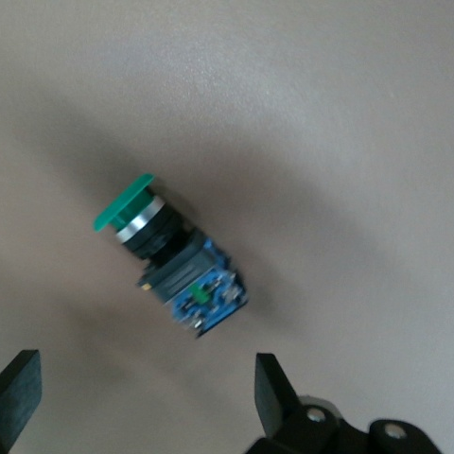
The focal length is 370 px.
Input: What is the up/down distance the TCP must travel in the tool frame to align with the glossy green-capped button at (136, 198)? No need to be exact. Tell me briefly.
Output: A correction of 7 cm up.
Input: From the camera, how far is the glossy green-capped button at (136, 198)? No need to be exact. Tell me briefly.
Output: 17 cm, roughly.
